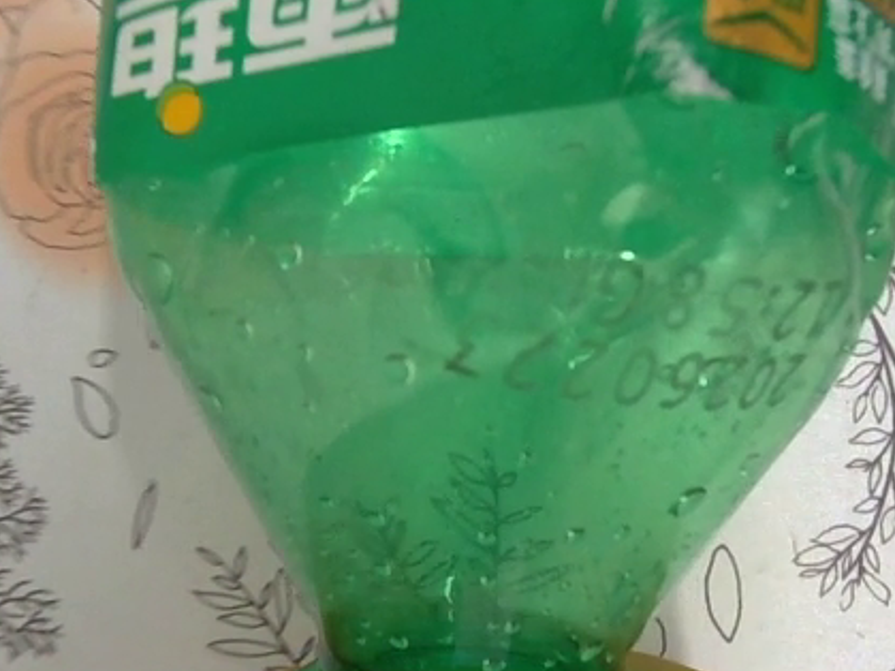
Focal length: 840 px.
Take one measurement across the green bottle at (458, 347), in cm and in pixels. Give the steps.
Physical size ≈ 5.5 cm
Edges: (167, 347), (849, 347)
Apparent size = 849 - 167 = 682 px
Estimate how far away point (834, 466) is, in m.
0.10
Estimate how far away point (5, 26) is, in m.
0.11
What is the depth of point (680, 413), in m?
0.06
